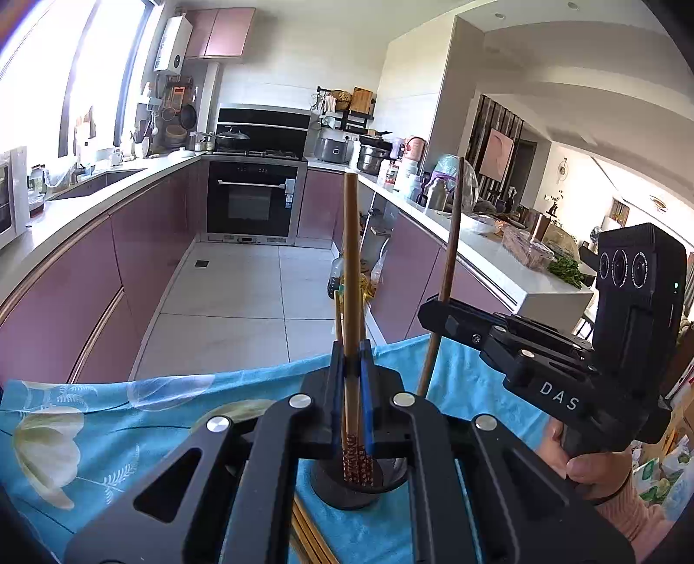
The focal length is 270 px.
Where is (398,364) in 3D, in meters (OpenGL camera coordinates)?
(0.080, -0.137, -0.417)

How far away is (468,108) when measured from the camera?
1445mm

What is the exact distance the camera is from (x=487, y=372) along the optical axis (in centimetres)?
43.0

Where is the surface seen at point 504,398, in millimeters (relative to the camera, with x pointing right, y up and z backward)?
(271, -205, -377)

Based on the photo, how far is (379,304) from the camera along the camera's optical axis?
153.8 cm

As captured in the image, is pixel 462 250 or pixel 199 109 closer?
pixel 462 250

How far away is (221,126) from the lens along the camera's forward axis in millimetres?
2003

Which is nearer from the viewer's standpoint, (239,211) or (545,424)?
(545,424)

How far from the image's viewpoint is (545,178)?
11.930 feet

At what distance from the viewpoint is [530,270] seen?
0.78m

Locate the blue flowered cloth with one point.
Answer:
(108, 417)

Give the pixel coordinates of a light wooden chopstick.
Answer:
(350, 269)

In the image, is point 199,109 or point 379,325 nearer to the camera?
point 379,325

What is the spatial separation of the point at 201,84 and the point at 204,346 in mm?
2420

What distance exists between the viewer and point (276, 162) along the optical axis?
6.518 feet

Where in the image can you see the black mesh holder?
(347,490)

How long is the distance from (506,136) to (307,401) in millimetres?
4302

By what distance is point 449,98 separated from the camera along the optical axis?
54.57 inches

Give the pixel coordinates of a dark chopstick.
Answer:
(450, 243)

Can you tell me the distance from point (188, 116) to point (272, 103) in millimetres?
846

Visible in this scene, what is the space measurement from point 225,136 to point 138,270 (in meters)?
1.50
